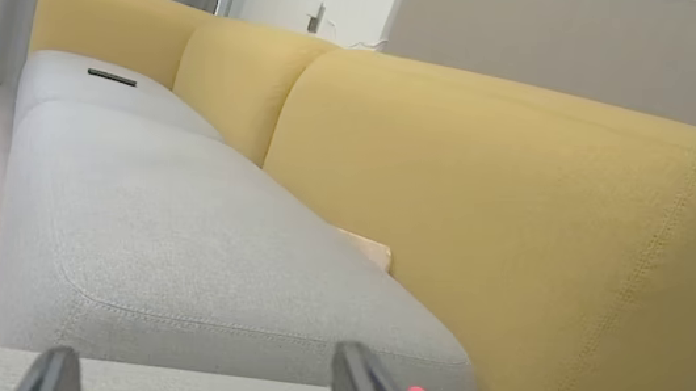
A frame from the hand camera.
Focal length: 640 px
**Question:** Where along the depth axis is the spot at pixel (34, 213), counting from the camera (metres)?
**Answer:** 0.783 metres.

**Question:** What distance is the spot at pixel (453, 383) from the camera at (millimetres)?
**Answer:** 807 millimetres.

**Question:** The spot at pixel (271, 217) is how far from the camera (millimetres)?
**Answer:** 1001 millimetres.

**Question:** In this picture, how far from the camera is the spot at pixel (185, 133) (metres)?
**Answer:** 1.518 metres.

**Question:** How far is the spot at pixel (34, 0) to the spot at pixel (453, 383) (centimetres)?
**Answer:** 328.5 centimetres.

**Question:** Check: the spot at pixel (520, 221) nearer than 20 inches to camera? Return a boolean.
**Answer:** False

